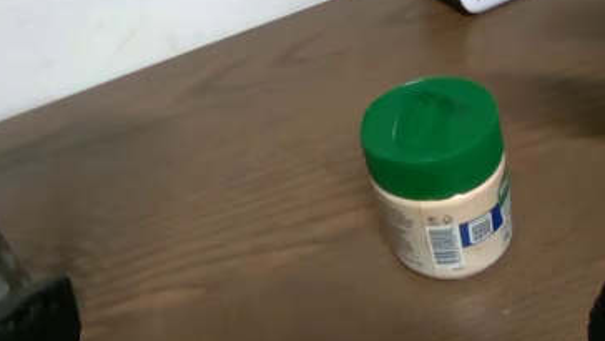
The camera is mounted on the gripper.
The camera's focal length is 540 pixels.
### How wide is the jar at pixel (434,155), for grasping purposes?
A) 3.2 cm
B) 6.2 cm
B

